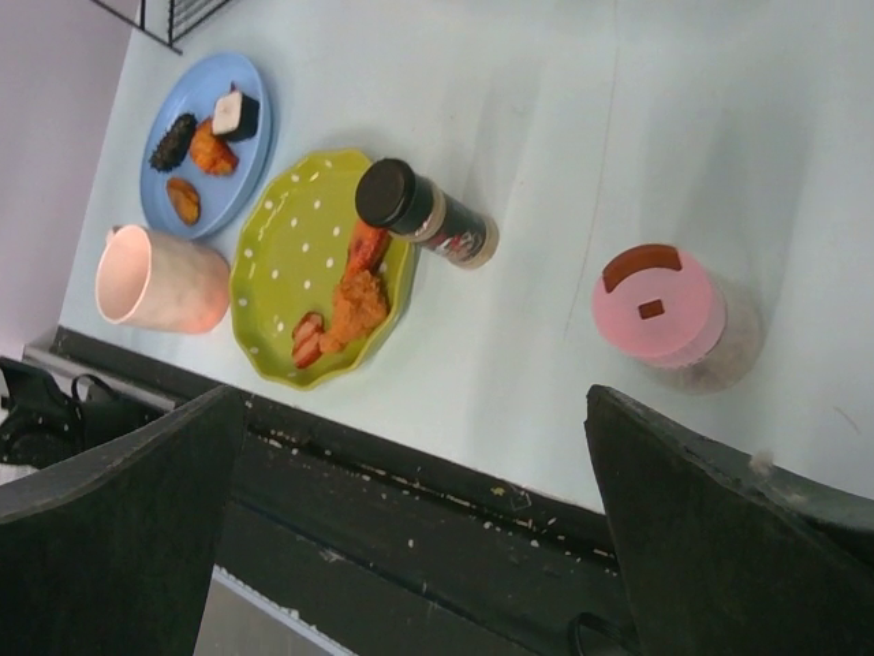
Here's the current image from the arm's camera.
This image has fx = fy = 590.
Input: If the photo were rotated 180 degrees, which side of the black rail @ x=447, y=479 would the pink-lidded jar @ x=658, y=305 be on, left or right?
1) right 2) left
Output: 2
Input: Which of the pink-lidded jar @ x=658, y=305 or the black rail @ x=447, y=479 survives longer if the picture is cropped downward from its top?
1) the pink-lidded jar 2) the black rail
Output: 2
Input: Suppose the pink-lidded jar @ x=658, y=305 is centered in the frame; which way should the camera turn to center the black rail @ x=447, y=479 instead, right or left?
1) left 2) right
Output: 1
